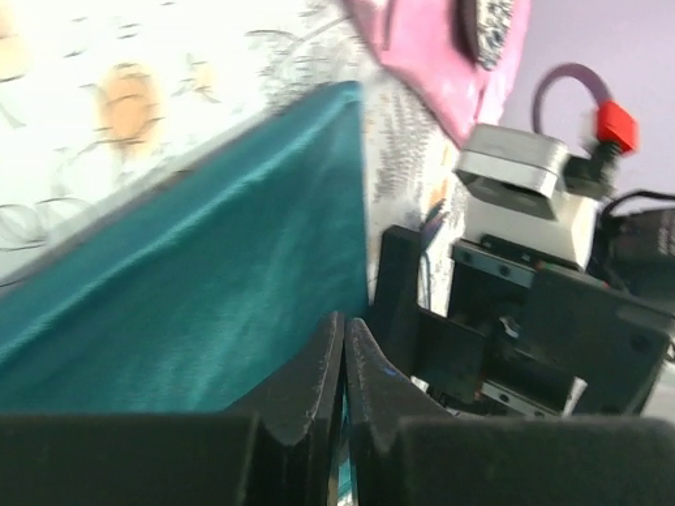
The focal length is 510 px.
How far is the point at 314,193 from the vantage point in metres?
0.213

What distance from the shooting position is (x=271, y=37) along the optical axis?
0.180 meters

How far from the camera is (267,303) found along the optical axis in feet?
0.668

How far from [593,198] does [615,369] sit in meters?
0.071

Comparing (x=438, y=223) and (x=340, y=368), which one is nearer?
(x=340, y=368)

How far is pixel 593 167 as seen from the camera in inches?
7.75

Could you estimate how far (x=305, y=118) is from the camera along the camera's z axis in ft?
0.606

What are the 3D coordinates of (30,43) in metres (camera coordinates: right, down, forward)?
(-0.061, -0.042, 0.103)

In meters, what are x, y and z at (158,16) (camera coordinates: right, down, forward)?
(-0.046, -0.060, 0.131)

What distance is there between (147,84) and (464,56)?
0.346 m

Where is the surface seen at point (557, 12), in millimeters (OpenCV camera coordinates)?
(304, -332, 701)

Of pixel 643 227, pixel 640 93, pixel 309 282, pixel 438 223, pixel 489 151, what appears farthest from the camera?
pixel 640 93

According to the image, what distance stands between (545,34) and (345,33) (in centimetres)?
60.2

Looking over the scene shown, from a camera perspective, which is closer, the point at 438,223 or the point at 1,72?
the point at 1,72

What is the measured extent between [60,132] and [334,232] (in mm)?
140

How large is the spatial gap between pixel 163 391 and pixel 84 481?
13.1cm

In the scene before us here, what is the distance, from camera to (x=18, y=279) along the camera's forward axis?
0.357 feet

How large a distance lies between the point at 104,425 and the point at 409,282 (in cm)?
23.0

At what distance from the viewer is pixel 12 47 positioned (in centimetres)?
10.0

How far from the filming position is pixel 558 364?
23.5 cm

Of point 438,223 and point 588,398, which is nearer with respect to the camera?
point 588,398

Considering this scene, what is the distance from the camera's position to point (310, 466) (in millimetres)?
45

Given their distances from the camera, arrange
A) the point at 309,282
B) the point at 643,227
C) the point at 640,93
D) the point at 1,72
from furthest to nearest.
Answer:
the point at 640,93
the point at 643,227
the point at 309,282
the point at 1,72
